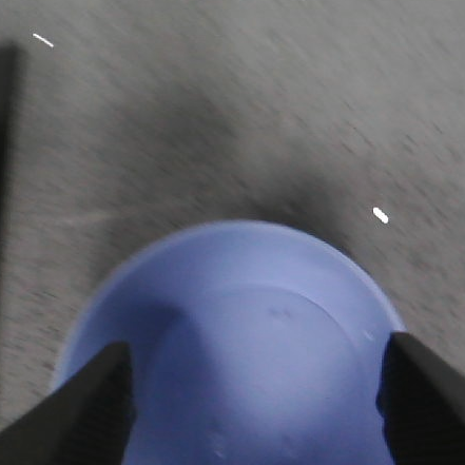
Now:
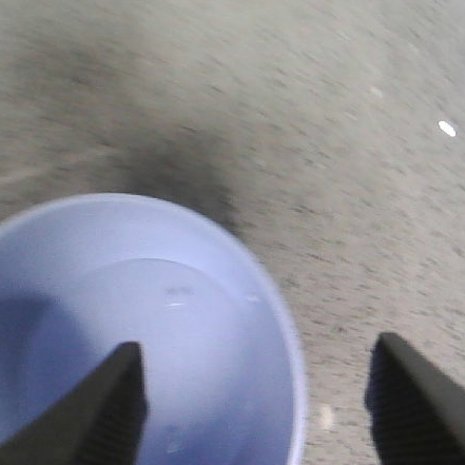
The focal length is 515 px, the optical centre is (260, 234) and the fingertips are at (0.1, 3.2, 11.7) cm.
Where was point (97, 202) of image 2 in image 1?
[233, 230]
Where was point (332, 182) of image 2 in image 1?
[449, 242]
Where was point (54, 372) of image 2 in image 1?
[176, 374]
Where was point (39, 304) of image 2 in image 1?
[172, 313]
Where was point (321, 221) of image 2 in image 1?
[434, 277]
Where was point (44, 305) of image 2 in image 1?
[176, 314]
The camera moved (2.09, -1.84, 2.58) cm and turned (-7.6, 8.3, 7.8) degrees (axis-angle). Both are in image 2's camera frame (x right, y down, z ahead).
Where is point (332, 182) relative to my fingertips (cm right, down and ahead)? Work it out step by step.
Match in image 1: (449, 242)
Lens distortion: small
Corrected for the turn = (449, 242) rotated by (7.6, -8.3, -7.8) degrees = (364, 155)
Shift in x = 364 − 332 = 32 px
Pixels from centre = 364 − 260 = 104 px
Depth = (focal length × move right − pixels from centre × move ahead) ÷ shift = (515 × 2.09 − 104 × 2.58) ÷ 32 = (1076.35 − 268.32) ÷ 32 = 808.03 ÷ 32 = 25.3 cm
Right of the camera = (x − centre x) × depth ÷ focal length = (332 − 260) × 25.3 ÷ 515 = 3.5 cm
Down from the camera = (y − centre y) × depth ÷ focal length = (182 − 234) × 25.3 ÷ 515 = -2.6 cm
Offset = (right, down, depth) − fingertips = (3.5, -2.6, 25.3) − (0.1, 3.2, 11.7) = (3.4, -5.8, 13.6) cm
If I closed now, would that point be between the fingertips? no
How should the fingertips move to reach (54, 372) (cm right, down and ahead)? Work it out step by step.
Match in image 1: (176, 374)
Lens distortion: small
Corrected for the turn = (176, 374) rotated by (7.6, -8.3, -7.8) degrees = (116, 321)
Shift in x = 116 − 54 = 62 px
Pixels from centre = 116 − 260 = -144 px
Depth = (focal length × move right − pixels from centre × move ahead) ÷ shift = (515 × 2.09 − (-144) × 2.58) ÷ 62 = (1076.35 − (-371.52)) ÷ 62 = 1447.87 ÷ 62 = 23.4 cm
Right of the camera = (x − centre x) × depth ÷ focal length = (54 − 260) × 23.4 ÷ 515 = -9.4 cm
Down from the camera = (y − centre y) × depth ÷ focal length = (372 − 234) × 23.4 ÷ 515 = 6.3 cm
Offset = (right, down, depth) − fingertips = (-9.4, 6.3, 23.4) − (0.1, 3.2, 11.7) = (-9.5, 3.1, 11.7) cm
If I closed now, would that point be between the fingertips? no
